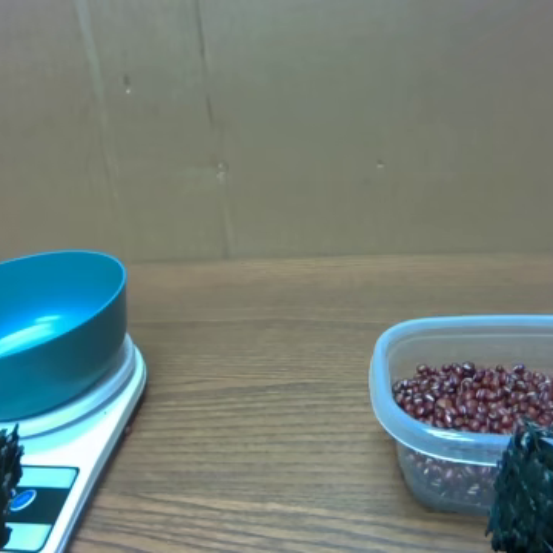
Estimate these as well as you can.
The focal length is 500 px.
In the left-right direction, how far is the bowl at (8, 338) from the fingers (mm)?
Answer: 220 mm to the left.
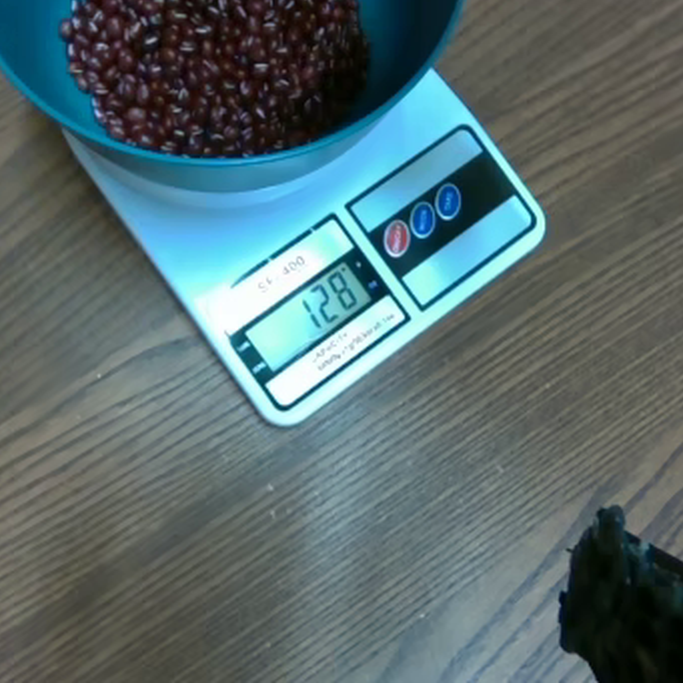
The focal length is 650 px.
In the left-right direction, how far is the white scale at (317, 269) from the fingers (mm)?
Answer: 18 mm to the right.
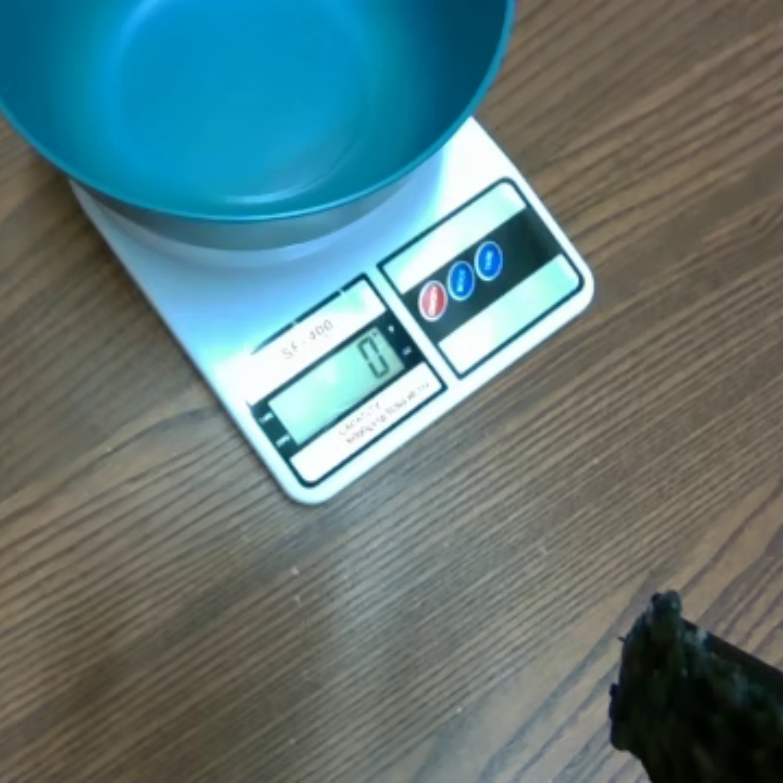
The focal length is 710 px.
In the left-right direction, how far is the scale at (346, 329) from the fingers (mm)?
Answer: 19 mm to the right.
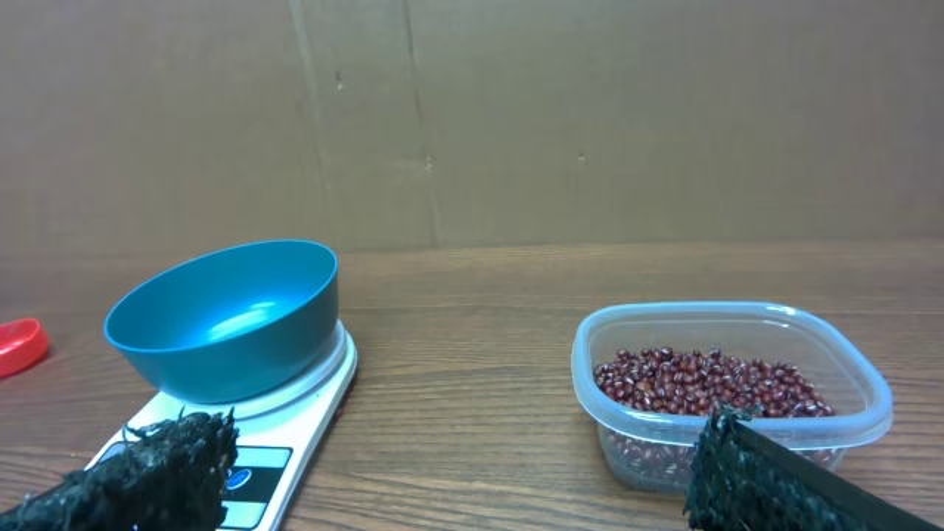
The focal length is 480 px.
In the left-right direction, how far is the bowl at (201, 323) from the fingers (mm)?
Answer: 237 mm to the left.
